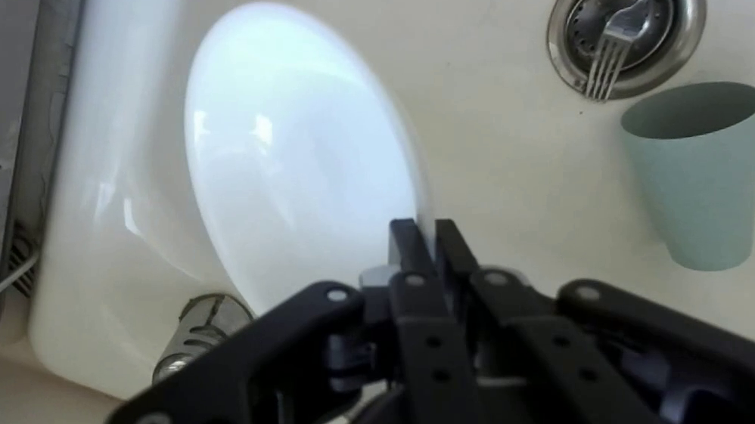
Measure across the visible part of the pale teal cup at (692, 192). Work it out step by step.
Physical span ≈ 14.8 cm
Edge pixels: (692, 85), (692, 268)
Apparent span = 268 − 85 = 183 px
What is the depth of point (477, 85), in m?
0.446
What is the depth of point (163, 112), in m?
0.291
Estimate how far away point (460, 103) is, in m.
0.453
